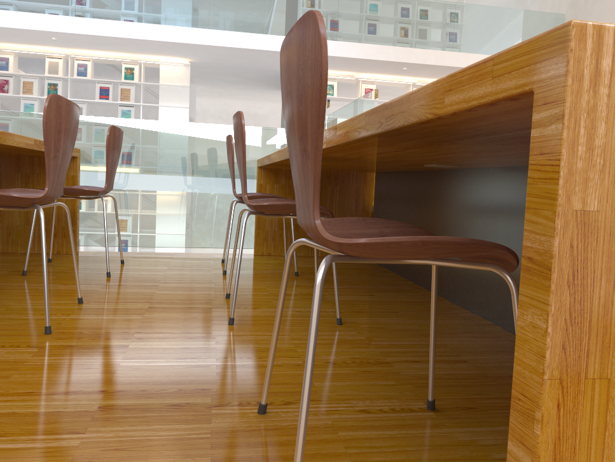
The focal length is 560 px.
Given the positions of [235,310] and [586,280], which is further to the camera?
[235,310]

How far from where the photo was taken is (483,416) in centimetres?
118

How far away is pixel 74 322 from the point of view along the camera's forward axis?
177cm

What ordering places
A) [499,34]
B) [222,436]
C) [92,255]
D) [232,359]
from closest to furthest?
[222,436] → [232,359] → [92,255] → [499,34]

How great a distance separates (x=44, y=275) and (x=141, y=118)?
7835 millimetres

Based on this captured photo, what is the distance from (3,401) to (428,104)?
1008 millimetres

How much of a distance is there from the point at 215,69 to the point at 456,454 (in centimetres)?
935

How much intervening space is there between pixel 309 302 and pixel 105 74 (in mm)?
10021

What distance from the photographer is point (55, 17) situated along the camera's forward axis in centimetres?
752

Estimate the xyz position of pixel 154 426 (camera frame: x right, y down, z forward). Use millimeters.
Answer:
(-287, 365, 1062)

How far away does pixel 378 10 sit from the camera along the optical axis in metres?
8.34

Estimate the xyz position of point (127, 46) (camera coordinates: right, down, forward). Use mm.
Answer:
(-2610, -2679, 8177)

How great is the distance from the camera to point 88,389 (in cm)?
123

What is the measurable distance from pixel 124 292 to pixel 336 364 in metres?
1.14

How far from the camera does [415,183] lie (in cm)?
282

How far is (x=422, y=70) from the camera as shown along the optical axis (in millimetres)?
8913

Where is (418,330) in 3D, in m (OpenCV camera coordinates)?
(0.37, 0.33, 1.86)

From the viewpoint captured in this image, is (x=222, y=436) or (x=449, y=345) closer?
(x=222, y=436)

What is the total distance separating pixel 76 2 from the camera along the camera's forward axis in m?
7.64

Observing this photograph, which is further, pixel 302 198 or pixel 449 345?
pixel 449 345

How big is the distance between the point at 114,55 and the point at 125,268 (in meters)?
7.04

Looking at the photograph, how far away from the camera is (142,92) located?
9.01 metres

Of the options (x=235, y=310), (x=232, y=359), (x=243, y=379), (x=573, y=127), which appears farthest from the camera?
(x=235, y=310)
